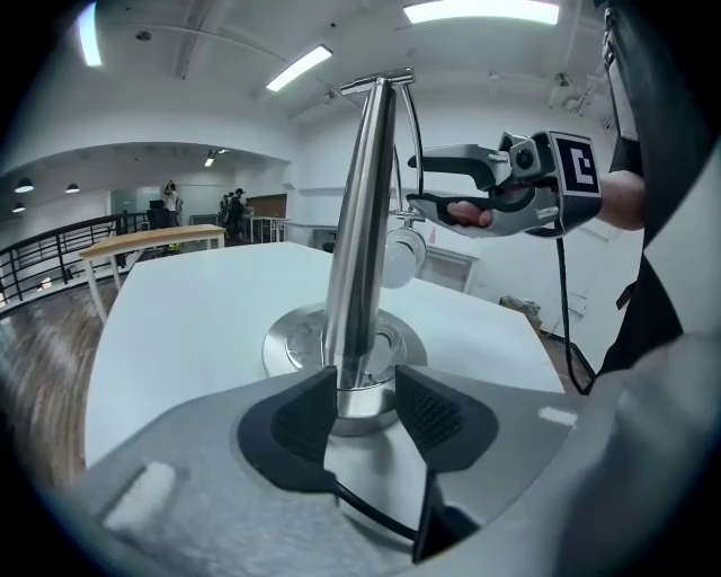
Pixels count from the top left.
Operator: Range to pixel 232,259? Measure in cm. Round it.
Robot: Looks like 42 centimetres.
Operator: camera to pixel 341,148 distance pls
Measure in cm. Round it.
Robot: I'd estimate 259 centimetres.
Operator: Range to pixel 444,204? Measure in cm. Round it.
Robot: Roughly 14 centimetres.
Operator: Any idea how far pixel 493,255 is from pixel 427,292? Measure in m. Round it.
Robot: About 2.15 metres apart.
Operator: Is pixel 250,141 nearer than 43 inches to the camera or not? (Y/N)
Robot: N
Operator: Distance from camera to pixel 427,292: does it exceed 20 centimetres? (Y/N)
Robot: Y
